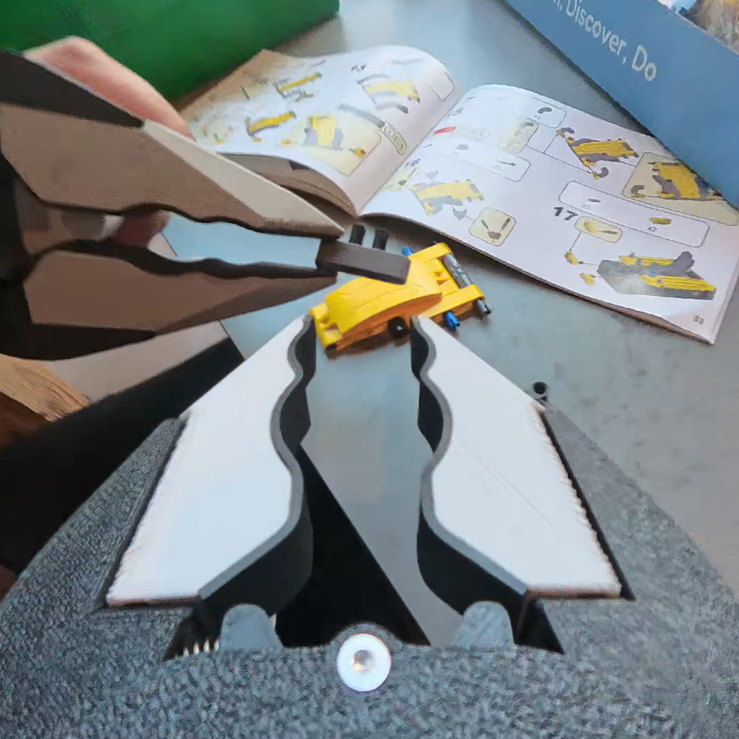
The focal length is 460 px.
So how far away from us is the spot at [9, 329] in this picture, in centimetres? Estimated at 15.5 centimetres.
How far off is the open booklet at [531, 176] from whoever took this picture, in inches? It's about 9.9 inches away.
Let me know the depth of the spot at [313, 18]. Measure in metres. It's about 0.383 metres away.
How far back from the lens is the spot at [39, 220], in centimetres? I'd say 15.0 centimetres.
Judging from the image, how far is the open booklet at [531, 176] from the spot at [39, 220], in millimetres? Approximately 228 millimetres.
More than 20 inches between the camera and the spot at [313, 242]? no
